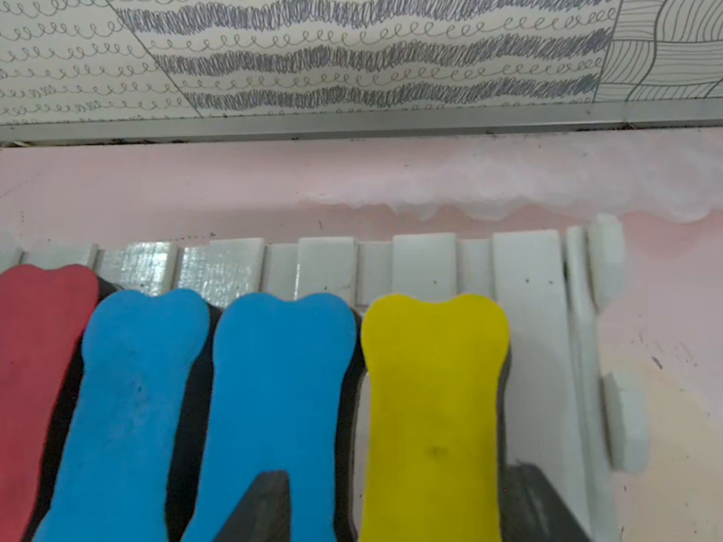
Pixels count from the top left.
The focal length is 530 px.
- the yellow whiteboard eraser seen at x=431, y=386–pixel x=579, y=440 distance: 4.2 cm
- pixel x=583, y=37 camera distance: 40.4 cm
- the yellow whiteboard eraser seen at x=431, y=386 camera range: 12.7 cm
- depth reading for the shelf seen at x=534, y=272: 15.1 cm
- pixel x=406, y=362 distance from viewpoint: 13.0 cm
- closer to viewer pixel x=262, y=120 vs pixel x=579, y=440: Pixel x=579, y=440
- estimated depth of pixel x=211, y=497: 13.3 cm
